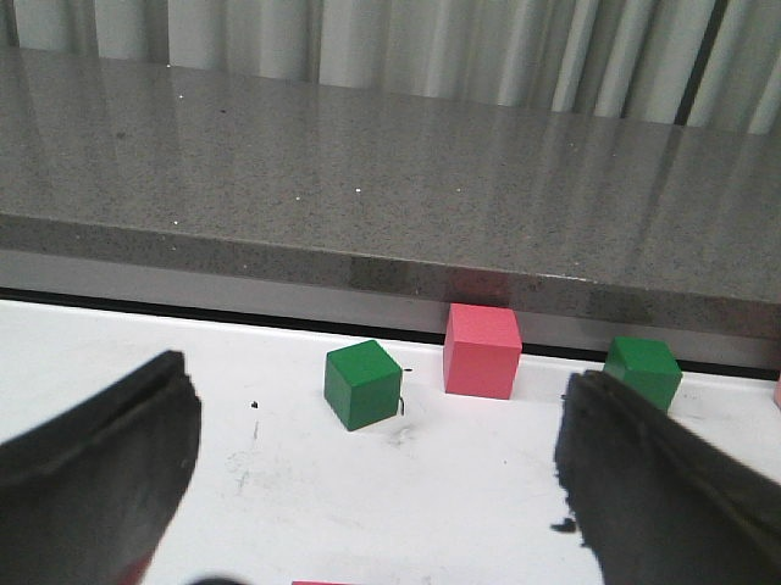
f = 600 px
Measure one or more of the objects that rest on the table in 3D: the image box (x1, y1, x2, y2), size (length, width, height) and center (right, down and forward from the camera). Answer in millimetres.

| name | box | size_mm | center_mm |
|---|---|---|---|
| green cube | [325, 340, 401, 431] | [48, 47, 50] | [-25, 81, 503] |

